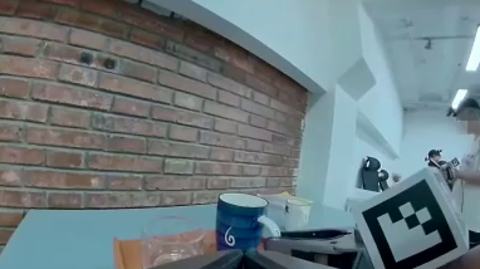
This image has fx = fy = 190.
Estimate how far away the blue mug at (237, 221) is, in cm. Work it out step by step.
Physical size ~ 7.8 cm
Opposite edges: (216, 221), (273, 221)
Apparent size = 273 - 216 = 57 px
Depth = focal length * physical size / apparent size = 190 * 7.8 / 57 = 26.0 cm
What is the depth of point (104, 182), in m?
0.50
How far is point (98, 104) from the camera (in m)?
0.46
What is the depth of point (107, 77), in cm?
46.3
